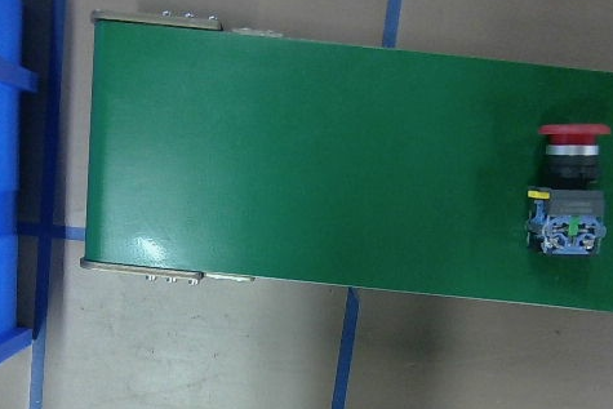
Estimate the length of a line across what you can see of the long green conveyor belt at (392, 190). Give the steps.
Physical span ≈ 14.8 cm
Opposite edges: (383, 288), (405, 51)
Apparent span = √((405 − 383)² + (288 − 51)²) = 238 px
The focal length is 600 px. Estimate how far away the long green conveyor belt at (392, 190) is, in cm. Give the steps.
Distance from the camera = focal length × physical span / apparent span = 600 × 14.8 / 238 = 37.3 cm
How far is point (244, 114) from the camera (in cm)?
37.6
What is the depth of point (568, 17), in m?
0.430
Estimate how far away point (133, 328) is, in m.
0.467
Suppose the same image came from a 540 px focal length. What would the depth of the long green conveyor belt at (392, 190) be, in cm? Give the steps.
Distance from the camera = focal length × physical span / apparent span = 540 × 14.8 / 238 = 33.6 cm
